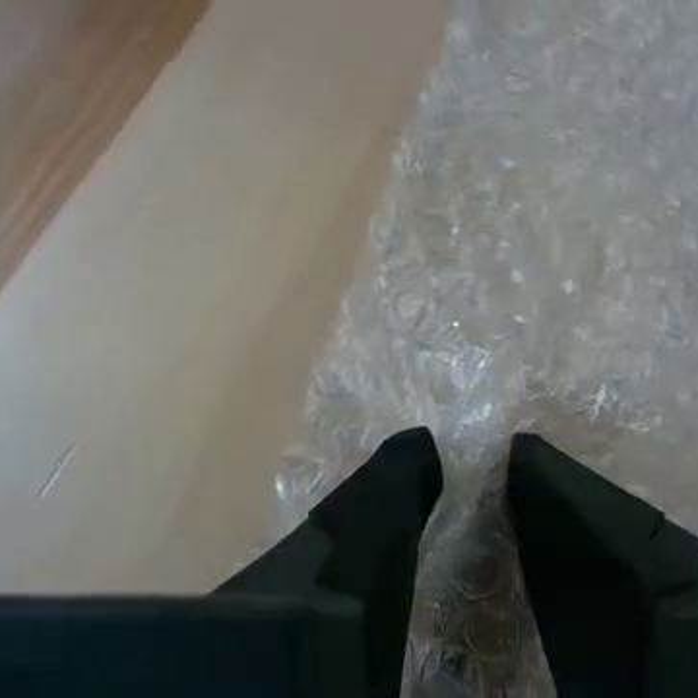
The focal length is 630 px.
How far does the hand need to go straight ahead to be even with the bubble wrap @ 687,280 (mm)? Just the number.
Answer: 12
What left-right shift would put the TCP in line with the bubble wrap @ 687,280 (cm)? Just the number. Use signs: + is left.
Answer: -3.9
